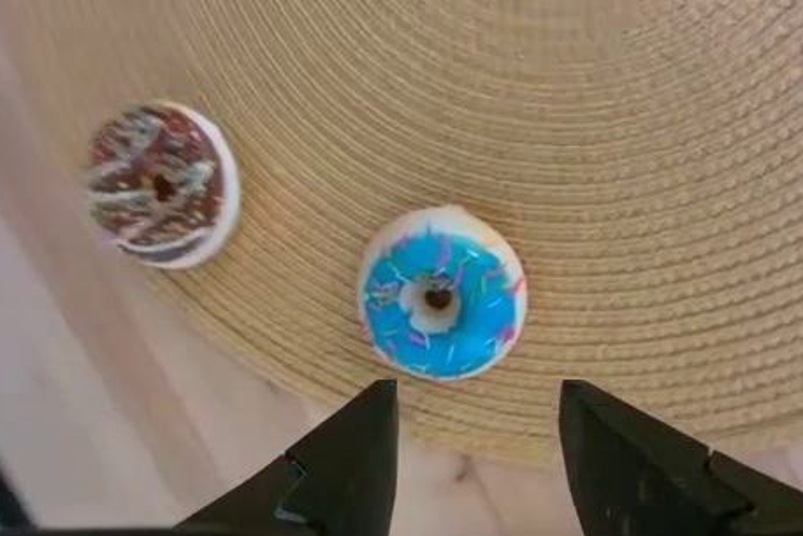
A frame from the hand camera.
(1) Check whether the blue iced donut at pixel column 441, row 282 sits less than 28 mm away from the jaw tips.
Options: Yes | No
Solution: No
